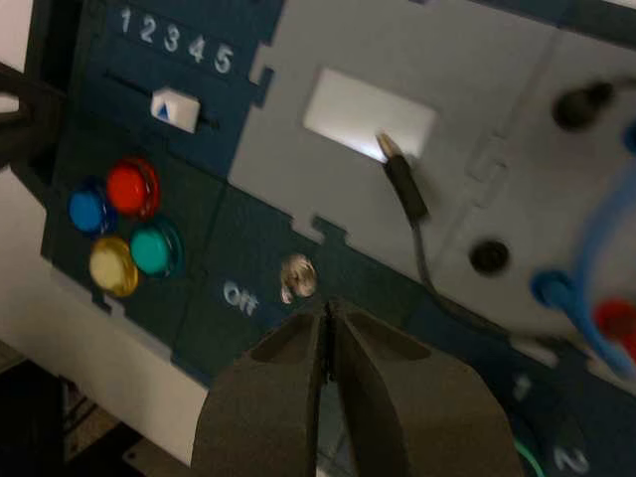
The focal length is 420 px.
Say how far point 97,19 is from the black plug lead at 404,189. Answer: 6.9 inches
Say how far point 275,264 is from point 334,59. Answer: 3.6 inches
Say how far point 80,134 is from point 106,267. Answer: 2.9 inches
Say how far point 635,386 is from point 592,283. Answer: 1.5 inches
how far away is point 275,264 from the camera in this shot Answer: 7.6 inches
